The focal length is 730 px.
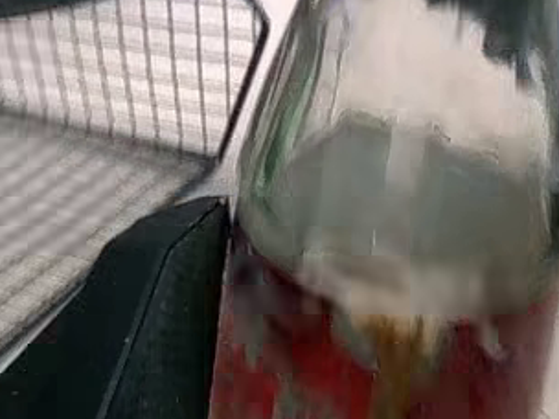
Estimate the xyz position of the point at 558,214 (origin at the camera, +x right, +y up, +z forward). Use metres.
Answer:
(0.035, -0.001, 0.089)

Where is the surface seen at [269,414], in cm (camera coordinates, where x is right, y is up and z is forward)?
(-0.1, -2.6, 9.3)

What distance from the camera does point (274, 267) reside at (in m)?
0.088

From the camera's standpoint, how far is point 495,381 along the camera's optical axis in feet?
0.299

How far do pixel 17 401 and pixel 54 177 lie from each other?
0.267 m

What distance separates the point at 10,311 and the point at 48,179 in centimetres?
9.2

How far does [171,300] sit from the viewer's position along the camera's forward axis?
81mm

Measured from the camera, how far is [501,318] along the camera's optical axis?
0.290ft

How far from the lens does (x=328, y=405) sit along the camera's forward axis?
87 millimetres

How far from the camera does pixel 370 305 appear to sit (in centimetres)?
8.6

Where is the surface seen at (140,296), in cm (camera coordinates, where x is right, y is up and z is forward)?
(-1.4, -0.9, 7.5)

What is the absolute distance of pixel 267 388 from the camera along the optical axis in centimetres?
9.2

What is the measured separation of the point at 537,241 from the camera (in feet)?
0.290

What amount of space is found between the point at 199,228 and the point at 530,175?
0.137 ft

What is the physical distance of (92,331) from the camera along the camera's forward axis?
7.0 centimetres
